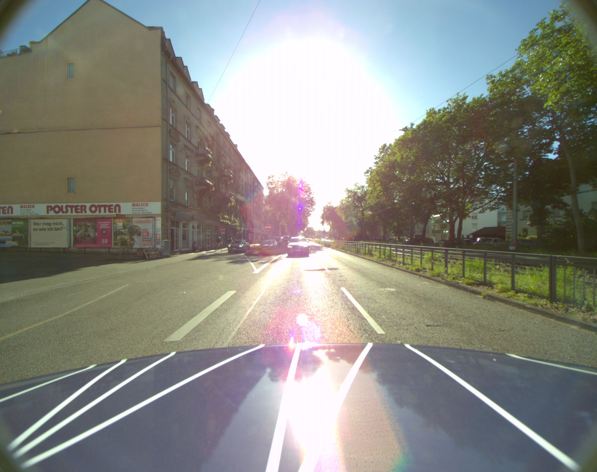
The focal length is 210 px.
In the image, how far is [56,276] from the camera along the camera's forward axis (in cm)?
959

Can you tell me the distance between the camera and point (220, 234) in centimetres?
3113

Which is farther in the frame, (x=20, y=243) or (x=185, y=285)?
(x=20, y=243)

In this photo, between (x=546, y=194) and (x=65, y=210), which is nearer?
(x=65, y=210)

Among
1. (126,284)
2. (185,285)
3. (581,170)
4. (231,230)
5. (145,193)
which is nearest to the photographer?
(185,285)

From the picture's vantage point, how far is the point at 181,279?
9.16 metres

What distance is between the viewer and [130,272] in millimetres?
11280

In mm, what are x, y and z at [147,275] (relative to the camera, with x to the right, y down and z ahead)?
(-7603, 1842, 10491)

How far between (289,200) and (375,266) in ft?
148

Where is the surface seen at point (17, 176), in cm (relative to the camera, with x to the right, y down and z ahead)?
(-2551, -559, 1898)

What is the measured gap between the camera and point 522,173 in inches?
933

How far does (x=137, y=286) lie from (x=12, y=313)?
2.81 meters

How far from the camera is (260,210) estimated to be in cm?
6127

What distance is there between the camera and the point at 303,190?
54719mm

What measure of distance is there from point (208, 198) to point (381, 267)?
23255 mm

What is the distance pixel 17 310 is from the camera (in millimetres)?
5625

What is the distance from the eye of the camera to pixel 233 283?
25.9 ft

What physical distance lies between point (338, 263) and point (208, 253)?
16.1 meters

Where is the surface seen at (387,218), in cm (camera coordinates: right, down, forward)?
(2308, -520, 5534)

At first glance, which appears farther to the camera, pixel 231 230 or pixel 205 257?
pixel 231 230

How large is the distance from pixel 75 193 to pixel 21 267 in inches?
374

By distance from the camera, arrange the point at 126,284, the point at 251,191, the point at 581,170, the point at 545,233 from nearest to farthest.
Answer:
the point at 126,284 → the point at 545,233 → the point at 581,170 → the point at 251,191

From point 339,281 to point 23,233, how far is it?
28589 millimetres
